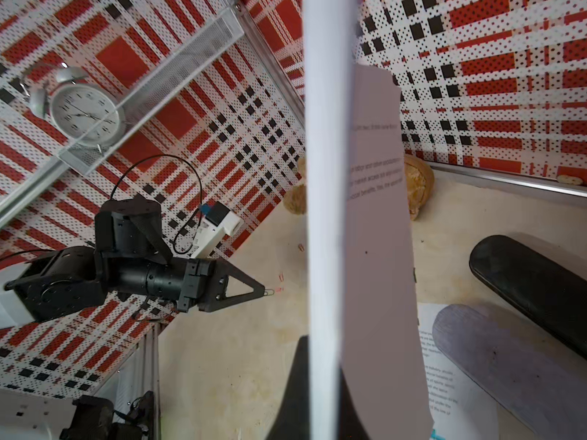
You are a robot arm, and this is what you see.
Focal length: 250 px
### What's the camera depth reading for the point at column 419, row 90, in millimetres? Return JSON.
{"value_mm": 430}

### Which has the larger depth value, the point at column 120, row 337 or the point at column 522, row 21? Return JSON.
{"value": "point at column 120, row 337"}

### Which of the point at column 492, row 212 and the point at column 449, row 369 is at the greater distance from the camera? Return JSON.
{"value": "point at column 492, row 212"}

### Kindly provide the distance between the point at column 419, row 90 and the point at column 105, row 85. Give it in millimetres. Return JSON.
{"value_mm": 661}

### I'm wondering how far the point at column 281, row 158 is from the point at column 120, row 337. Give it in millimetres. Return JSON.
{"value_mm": 679}

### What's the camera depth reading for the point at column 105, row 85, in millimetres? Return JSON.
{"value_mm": 575}

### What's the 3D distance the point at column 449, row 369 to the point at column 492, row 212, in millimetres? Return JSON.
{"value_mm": 234}

